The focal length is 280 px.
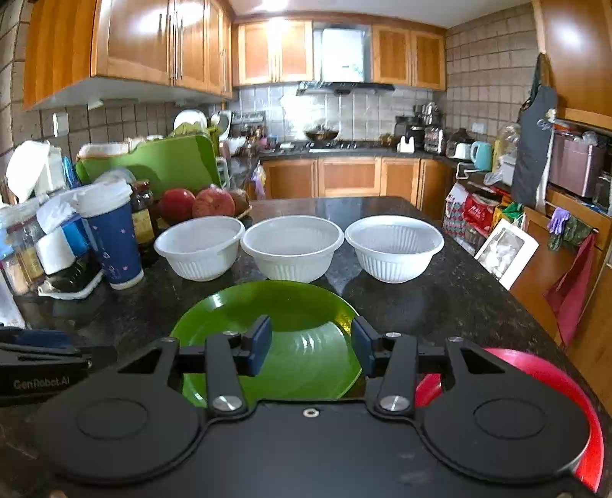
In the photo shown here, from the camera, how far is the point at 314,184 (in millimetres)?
2677

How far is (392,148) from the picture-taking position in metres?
2.86

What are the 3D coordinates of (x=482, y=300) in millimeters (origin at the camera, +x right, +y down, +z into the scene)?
(222, 64, 326)

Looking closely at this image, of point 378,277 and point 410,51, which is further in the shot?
point 410,51

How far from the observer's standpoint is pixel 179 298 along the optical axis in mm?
343

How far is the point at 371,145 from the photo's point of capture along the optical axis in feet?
9.38

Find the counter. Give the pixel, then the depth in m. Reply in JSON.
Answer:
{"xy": [478, 299], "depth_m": 0.328}

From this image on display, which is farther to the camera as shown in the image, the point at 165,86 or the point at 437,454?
the point at 165,86

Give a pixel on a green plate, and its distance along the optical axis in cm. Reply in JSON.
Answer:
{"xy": [268, 302], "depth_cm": 32.8}

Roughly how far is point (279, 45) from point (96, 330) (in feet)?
9.50

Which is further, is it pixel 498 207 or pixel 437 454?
pixel 498 207

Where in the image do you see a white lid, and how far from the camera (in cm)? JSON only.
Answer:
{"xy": [104, 197], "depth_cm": 29.5}

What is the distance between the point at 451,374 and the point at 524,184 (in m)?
1.74

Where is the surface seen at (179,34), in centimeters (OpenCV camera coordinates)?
(-62.8, -101.9, 93.3)

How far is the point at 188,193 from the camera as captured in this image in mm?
520

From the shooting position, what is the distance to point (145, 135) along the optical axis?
4.717 feet

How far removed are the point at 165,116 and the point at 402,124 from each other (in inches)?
95.41

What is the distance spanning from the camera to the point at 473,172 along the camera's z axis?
1932 mm

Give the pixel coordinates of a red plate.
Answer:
(554,375)

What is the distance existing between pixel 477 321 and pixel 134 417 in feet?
1.12

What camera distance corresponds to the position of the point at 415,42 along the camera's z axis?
89.03 inches
